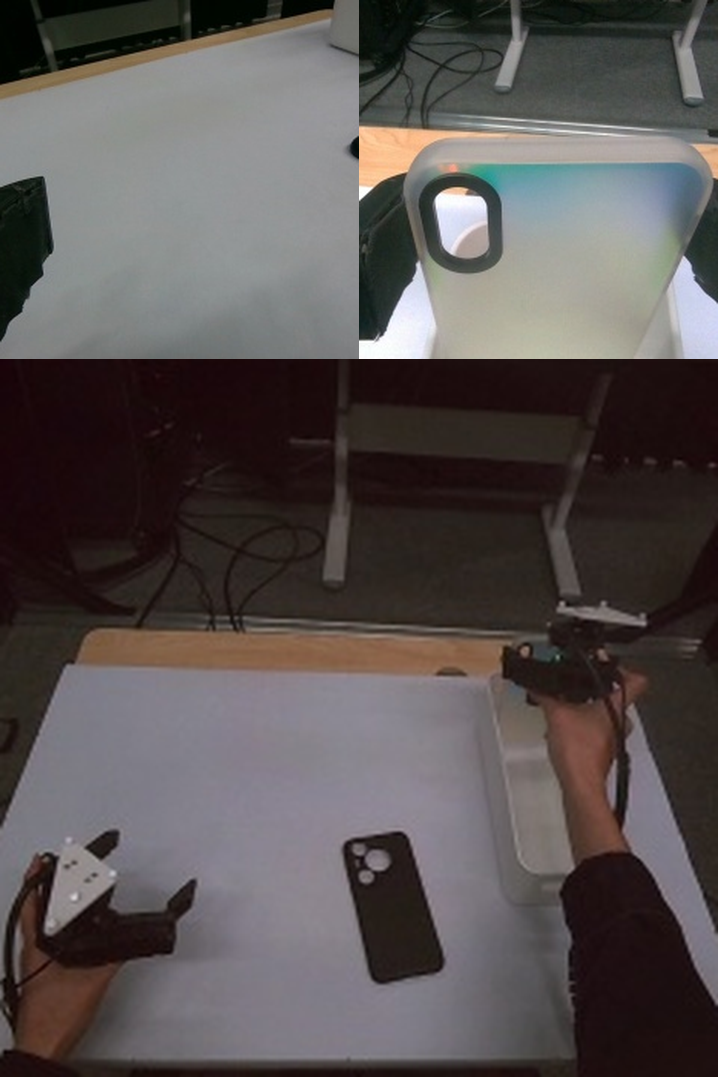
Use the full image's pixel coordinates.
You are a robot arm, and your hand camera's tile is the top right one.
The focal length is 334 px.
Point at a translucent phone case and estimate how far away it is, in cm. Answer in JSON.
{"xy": [552, 250], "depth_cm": 7.8}
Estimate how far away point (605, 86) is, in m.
1.381
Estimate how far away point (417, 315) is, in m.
0.228
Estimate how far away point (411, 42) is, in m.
1.668
